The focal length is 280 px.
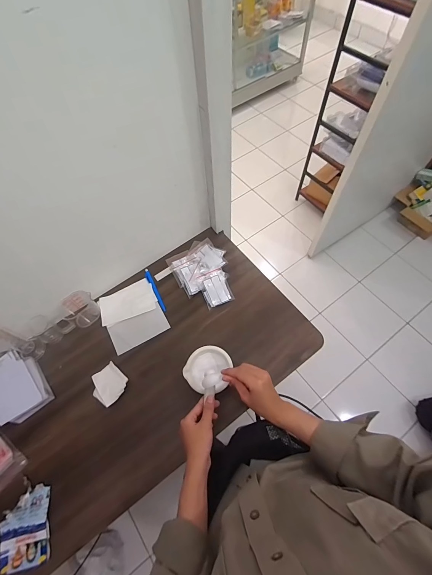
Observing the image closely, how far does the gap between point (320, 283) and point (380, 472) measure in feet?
4.35

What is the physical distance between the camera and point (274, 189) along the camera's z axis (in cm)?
197.5

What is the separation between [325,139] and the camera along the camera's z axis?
1.45 metres

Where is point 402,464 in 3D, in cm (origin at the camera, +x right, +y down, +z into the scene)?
(24.8, 23.6, 37.5)

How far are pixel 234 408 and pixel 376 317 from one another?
1.31m

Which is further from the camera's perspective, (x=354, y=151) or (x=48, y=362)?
(x=354, y=151)

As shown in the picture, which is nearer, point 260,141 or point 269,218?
point 269,218

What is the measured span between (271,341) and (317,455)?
25.9 cm

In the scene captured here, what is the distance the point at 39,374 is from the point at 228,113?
0.69 m

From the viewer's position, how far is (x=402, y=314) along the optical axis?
1.64m

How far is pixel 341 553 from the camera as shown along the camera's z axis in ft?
0.78

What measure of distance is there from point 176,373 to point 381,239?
159.8 cm

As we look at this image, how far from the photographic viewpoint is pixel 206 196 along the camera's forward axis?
724 mm

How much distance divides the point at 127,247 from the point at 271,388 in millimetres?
498

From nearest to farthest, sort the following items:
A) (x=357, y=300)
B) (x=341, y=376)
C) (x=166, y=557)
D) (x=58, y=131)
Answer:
(x=166, y=557)
(x=58, y=131)
(x=341, y=376)
(x=357, y=300)

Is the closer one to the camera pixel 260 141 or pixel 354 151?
pixel 354 151

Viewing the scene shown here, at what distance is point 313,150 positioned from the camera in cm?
154.0

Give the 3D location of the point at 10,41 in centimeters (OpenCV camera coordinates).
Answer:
(-36.7, -44.1, 50.4)

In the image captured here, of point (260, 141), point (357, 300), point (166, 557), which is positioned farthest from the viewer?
point (260, 141)

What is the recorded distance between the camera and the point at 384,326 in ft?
5.17

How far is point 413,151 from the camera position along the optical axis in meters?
1.51

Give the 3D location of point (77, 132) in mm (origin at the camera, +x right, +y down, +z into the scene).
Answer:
(-304, -341, 621)

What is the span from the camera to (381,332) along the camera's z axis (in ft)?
5.23
